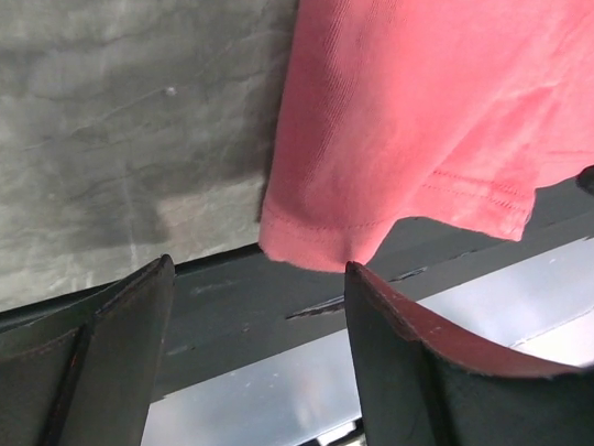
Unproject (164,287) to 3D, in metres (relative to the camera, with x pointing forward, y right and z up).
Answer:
(0.137, -0.043, -0.021)

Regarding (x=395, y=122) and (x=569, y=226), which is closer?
(x=395, y=122)

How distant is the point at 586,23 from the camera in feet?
0.492

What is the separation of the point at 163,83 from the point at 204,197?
4.8 cm

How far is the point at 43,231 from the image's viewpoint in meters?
0.129

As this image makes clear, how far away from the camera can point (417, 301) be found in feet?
1.059

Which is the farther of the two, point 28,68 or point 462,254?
point 462,254

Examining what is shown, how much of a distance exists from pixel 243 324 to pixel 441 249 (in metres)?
0.128

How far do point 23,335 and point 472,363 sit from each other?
0.078 m

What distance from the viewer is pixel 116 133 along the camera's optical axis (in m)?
0.114

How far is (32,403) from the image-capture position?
0.208 ft

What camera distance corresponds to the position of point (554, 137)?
0.194 metres

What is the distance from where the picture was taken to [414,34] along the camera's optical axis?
11.8 centimetres

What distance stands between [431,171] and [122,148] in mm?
105

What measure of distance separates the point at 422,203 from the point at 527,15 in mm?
73

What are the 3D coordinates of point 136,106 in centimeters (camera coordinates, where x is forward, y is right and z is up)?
(11.0, -4.2, 3.1)

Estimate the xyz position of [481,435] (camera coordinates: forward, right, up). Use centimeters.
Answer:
(5.8, 2.4, -2.8)

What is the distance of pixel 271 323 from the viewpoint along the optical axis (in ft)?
0.790

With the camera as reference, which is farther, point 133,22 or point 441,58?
point 441,58

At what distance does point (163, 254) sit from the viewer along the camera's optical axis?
152mm

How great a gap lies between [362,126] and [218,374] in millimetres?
200

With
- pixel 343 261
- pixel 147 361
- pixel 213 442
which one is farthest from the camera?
pixel 213 442

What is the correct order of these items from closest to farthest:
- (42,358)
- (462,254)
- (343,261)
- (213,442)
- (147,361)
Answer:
(42,358), (147,361), (343,261), (462,254), (213,442)
